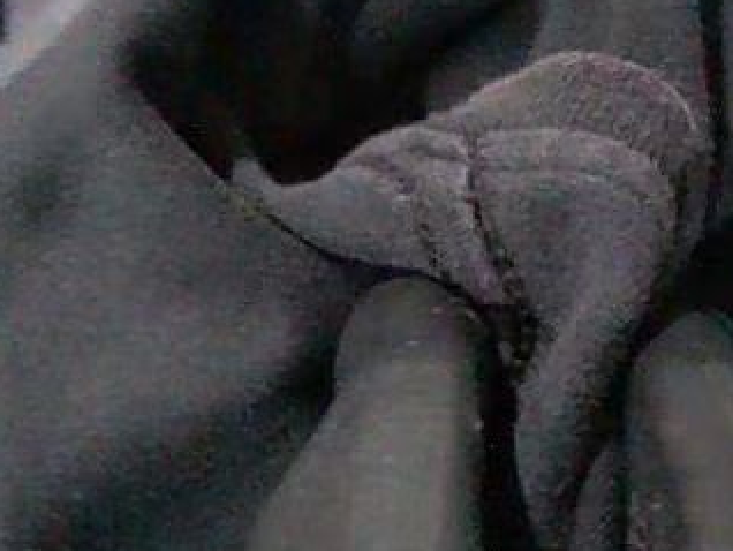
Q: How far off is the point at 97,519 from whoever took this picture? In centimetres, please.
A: Around 8.9 centimeters.
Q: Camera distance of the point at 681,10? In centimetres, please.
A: Close to 9.0 centimeters.
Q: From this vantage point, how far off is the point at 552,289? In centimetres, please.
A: It's roughly 7.8 centimeters from the lens.
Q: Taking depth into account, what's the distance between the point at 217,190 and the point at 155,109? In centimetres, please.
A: That's roughly 1.2 centimeters.
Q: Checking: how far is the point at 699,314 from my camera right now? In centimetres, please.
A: 7.5 centimeters or so.
